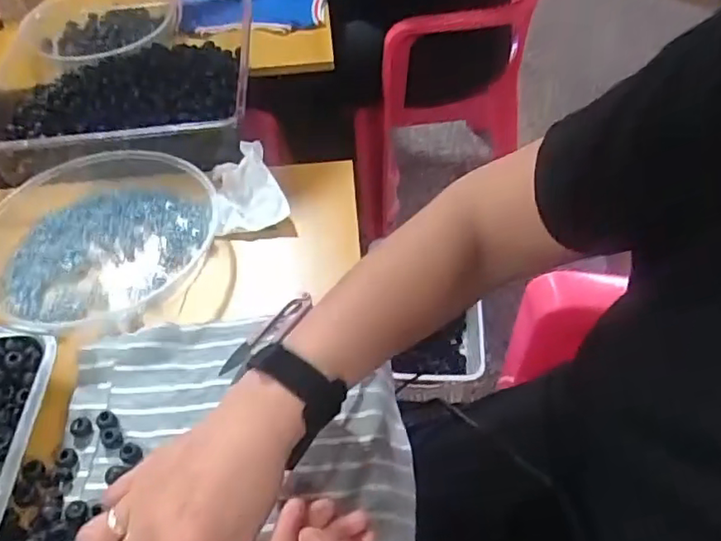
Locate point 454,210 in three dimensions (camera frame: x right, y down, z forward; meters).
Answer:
(0.060, -0.039, 0.401)

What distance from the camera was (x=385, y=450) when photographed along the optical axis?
467 millimetres

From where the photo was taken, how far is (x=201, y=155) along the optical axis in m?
0.701

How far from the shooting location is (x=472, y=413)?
1.768 ft

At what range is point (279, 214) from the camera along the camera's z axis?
0.622 metres

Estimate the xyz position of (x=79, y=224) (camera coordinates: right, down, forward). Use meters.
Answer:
(-0.284, -0.046, 0.623)

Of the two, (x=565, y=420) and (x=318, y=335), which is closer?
(x=318, y=335)

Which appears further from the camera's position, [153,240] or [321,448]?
[153,240]

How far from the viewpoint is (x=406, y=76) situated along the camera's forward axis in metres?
1.049

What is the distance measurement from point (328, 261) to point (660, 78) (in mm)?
499

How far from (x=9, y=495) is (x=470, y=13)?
0.891 m

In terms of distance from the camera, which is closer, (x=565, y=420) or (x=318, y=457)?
(x=318, y=457)

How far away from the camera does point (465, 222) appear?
40.4 centimetres

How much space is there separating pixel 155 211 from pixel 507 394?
0.390 meters

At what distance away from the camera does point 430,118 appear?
1.181 m

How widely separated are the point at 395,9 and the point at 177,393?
887mm

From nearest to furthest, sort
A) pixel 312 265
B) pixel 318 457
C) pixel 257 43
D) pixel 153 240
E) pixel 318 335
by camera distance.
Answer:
1. pixel 318 335
2. pixel 318 457
3. pixel 153 240
4. pixel 312 265
5. pixel 257 43

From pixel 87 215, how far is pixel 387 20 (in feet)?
2.431

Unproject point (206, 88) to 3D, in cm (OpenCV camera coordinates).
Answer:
(-18.1, -21.3, 72.6)

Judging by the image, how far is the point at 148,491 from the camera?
36.0 centimetres

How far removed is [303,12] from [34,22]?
1.666ft

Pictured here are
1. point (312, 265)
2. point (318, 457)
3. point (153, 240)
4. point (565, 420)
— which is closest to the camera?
point (318, 457)

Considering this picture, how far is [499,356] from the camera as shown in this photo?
110.6 cm
